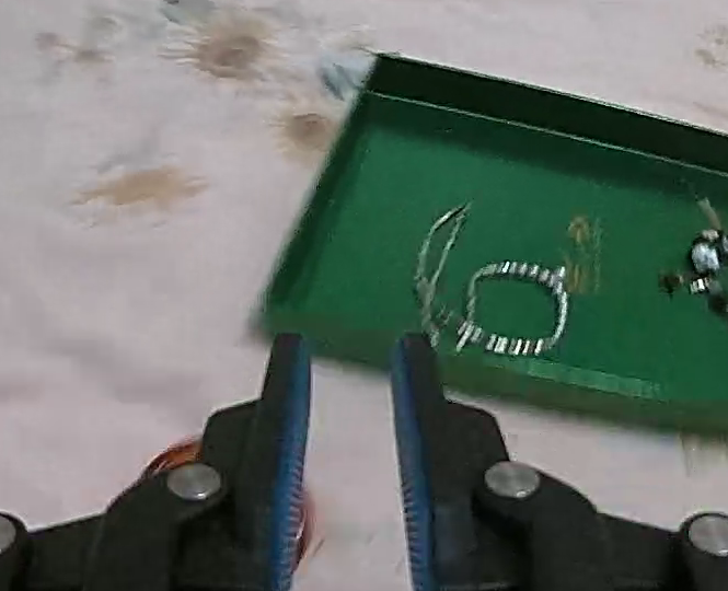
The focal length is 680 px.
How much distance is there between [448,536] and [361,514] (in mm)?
215

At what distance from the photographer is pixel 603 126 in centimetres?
42.8

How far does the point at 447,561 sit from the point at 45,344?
0.299m

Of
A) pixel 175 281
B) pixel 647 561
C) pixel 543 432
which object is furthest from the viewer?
pixel 175 281

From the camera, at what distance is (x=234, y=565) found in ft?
0.243

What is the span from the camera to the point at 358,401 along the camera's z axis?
1.035 feet

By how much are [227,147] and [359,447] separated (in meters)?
0.215

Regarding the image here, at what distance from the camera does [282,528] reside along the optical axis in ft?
0.267

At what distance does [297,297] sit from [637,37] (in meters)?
0.401

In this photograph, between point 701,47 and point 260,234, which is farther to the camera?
point 701,47

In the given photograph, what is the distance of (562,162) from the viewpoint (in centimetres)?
42.5

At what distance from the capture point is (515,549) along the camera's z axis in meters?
0.077

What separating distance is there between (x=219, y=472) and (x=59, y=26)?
1.750ft

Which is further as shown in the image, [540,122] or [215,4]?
[215,4]

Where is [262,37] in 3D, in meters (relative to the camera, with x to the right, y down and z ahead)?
(-0.080, -0.200, 0.494)

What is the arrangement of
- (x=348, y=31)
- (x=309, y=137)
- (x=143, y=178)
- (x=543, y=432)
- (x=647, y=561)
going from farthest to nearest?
(x=348, y=31) → (x=309, y=137) → (x=143, y=178) → (x=543, y=432) → (x=647, y=561)

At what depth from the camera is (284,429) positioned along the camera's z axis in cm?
9.4

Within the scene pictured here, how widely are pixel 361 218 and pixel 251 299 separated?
8.4cm

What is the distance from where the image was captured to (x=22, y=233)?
0.359 meters

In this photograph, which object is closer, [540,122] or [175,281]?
[175,281]

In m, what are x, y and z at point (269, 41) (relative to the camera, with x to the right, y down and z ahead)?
(-0.073, -0.195, 0.489)

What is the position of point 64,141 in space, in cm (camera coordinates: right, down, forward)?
(-20.1, -9.7, 40.9)

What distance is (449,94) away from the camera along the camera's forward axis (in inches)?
17.43
